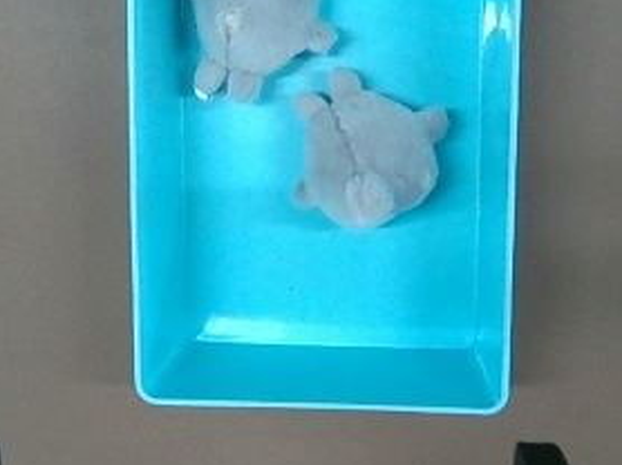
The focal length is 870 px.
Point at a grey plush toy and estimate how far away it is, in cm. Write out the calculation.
Pixel: (372, 166)
Edges: (308, 132), (434, 185)
Apparent span = √((434 − 308)² + (185 − 132)²) = 137 px
Actual span ≈ 9.3 cm
Depth = focal length × actual span / apparent span = 870 × 9.3 / 137 = 59.1 cm
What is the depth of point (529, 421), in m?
0.65
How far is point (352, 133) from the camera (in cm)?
58.2
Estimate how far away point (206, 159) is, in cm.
64.7
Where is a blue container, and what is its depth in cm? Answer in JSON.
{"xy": [267, 307], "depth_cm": 65.6}
